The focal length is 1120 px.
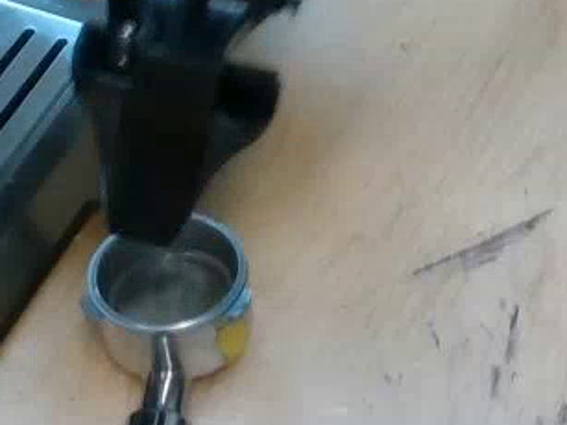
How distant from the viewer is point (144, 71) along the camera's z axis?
290 mm

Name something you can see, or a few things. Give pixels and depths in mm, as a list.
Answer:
- tabletop (510, 115): 509 mm

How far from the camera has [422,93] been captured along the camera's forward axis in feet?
1.703

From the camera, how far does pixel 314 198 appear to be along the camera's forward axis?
0.479m

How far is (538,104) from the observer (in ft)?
1.682

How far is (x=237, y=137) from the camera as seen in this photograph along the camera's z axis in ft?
1.094

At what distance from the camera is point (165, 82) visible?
29.2 centimetres

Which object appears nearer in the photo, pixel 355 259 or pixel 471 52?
pixel 355 259

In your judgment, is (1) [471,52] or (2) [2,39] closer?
(2) [2,39]

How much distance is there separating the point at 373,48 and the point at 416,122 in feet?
0.170

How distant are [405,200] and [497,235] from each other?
0.041 meters

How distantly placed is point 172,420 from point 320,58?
21.5 cm

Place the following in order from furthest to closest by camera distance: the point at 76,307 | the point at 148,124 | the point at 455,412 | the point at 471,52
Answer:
the point at 471,52 > the point at 76,307 > the point at 455,412 > the point at 148,124

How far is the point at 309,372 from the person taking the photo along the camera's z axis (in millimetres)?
424

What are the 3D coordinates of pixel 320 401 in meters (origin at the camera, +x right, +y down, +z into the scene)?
(0.014, 0.071, 0.415)

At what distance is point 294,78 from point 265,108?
19.5 cm

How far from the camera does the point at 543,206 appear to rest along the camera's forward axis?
1.558 ft

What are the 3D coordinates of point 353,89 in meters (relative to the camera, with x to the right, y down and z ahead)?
(0.032, -0.057, 0.522)
